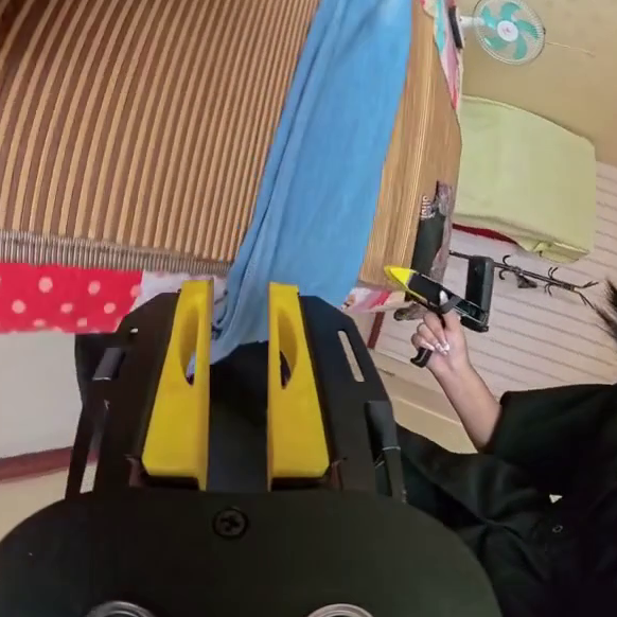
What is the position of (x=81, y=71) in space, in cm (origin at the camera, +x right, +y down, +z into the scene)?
(-12.5, -14.0, 10.3)

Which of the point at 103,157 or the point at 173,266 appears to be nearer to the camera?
the point at 103,157

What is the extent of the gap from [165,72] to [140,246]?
0.430 ft

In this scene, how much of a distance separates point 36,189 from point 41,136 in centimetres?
3.1

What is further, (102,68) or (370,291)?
(370,291)

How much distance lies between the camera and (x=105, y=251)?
165 mm

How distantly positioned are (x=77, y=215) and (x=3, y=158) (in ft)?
0.196

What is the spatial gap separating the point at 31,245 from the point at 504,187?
258.1cm

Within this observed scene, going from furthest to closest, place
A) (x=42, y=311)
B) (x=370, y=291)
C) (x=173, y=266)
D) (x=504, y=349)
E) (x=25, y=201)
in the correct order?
(x=504, y=349) → (x=370, y=291) → (x=173, y=266) → (x=42, y=311) → (x=25, y=201)

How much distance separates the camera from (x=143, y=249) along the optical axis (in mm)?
191

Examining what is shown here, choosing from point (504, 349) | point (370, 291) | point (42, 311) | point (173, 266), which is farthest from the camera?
point (504, 349)

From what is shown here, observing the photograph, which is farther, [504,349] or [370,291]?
[504,349]

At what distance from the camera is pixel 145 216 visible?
18.4cm

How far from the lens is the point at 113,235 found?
16.7 centimetres

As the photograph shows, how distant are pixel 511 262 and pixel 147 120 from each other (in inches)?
108.88

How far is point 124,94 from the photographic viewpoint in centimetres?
13.5

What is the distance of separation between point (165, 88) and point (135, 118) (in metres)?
0.034

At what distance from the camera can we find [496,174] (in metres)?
1.915

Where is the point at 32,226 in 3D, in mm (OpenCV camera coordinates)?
(-157, -46, 118)

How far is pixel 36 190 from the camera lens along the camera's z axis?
0.112 meters

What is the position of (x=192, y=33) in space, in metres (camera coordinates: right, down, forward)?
(-0.077, -0.209, 0.154)

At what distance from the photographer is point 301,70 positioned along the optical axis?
0.868 ft

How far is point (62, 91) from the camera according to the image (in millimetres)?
100
